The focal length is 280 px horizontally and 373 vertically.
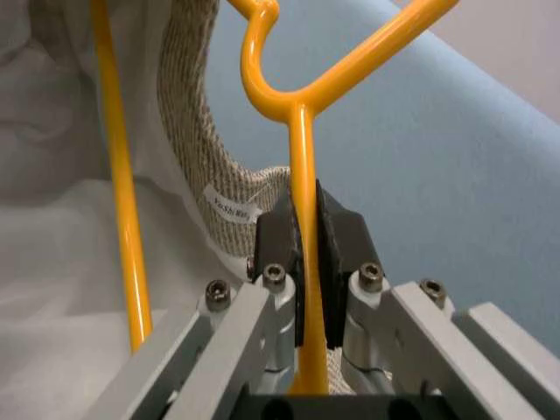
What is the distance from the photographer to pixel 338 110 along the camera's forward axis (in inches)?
20.60

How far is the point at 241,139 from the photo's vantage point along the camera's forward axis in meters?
0.636

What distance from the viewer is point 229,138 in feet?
2.124

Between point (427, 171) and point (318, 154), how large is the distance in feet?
0.617

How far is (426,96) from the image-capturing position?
455 mm

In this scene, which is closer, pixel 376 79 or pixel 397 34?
pixel 397 34

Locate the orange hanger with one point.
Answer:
(302, 148)

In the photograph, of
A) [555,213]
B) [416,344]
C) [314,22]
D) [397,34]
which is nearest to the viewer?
[416,344]

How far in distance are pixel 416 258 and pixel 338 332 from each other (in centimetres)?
43.5

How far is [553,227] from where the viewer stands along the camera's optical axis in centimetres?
38.9

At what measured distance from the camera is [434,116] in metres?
0.451

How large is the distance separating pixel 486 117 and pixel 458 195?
9.3cm

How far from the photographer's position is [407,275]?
48.3 centimetres

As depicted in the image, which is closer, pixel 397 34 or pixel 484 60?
pixel 397 34

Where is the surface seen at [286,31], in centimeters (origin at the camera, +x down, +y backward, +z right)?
(-27.0, -56.7, 1.9)

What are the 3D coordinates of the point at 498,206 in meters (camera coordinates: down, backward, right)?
(-0.004, -0.417, 0.328)

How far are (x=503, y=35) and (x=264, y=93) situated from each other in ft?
1.917

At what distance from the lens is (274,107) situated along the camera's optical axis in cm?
13.9
